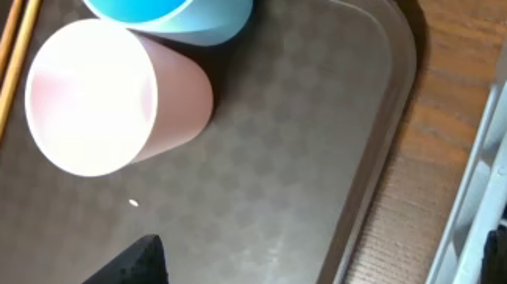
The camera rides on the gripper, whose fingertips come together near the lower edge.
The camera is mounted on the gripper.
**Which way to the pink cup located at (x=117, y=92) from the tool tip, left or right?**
left

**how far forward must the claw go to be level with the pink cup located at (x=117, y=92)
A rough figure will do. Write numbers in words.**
sixteen centimetres

